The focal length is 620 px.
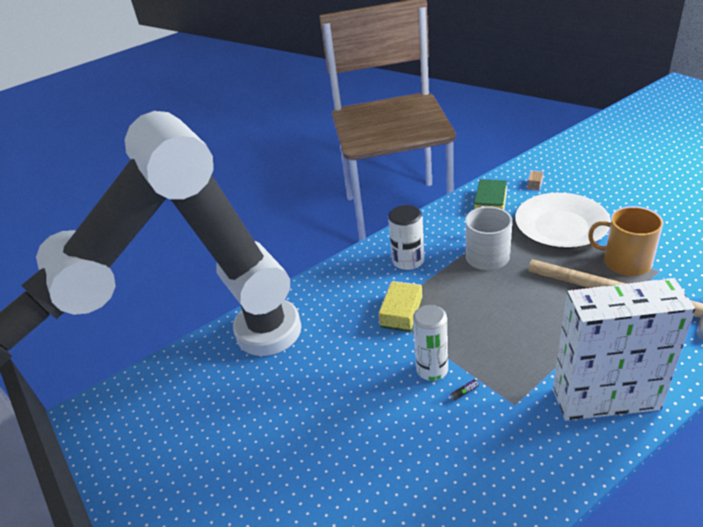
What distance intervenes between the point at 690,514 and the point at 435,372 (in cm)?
107.1

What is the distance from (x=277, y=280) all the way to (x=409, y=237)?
0.297 meters

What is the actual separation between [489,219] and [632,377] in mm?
463

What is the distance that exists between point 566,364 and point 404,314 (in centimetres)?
30.7

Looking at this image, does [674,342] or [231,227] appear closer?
[674,342]

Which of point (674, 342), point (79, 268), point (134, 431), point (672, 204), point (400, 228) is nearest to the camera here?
point (674, 342)

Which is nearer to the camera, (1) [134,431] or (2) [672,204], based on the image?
(1) [134,431]

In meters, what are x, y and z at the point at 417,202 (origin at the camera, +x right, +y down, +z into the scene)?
(0.304, -0.280, 2.849)

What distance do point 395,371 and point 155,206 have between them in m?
0.481

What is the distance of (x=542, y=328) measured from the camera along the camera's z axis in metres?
1.109

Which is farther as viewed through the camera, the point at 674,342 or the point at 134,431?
the point at 134,431

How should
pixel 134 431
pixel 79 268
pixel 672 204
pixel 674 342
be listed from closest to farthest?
pixel 674 342, pixel 79 268, pixel 134 431, pixel 672 204

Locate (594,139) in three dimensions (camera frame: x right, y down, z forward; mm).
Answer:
(615, -315, 1574)

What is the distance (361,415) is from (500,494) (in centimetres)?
24.7

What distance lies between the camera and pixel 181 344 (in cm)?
118.3

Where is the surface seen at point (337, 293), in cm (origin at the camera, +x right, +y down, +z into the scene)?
(-2.7, 6.0, 124.2)

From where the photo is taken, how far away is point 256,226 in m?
2.852

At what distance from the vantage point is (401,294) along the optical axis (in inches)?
45.82

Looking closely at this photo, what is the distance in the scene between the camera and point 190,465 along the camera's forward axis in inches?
38.46

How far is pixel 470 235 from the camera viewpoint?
1215 mm

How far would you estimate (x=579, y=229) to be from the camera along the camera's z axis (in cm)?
130.2

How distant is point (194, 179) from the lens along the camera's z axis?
2.874 ft

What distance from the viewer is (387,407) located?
1018 millimetres
